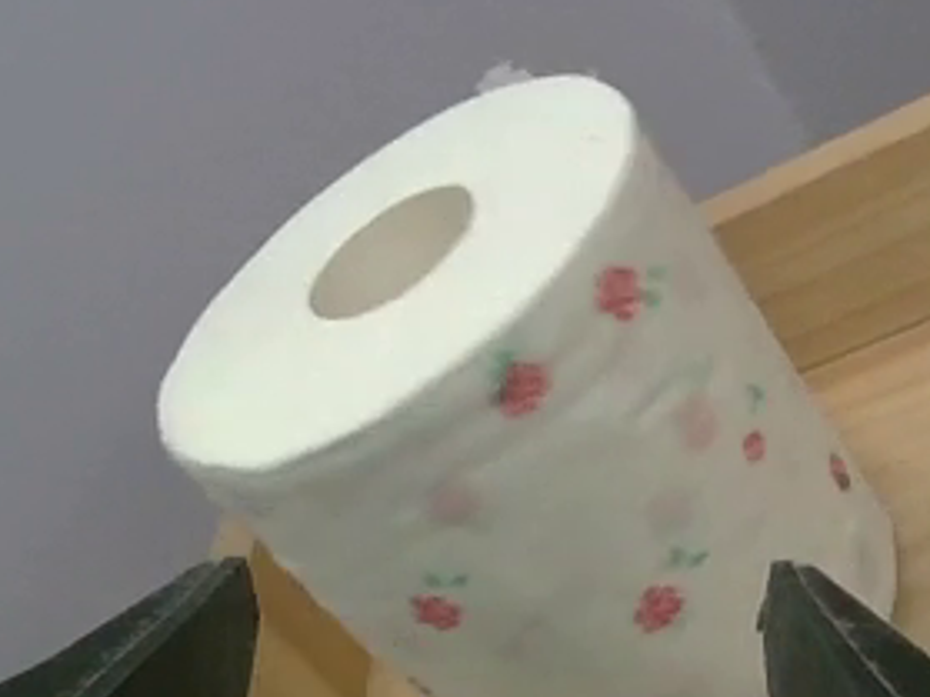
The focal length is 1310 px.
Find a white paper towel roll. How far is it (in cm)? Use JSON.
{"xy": [498, 398], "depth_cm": 20.6}
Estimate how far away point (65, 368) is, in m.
0.391
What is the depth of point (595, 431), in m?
0.211
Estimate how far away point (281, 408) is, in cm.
22.2
